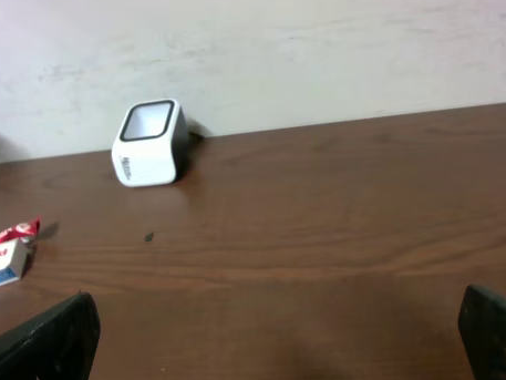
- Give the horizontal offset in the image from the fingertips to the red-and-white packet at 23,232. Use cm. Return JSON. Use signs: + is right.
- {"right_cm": -29.7}
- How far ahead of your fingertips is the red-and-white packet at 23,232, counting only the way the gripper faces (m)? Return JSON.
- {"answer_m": 0.290}
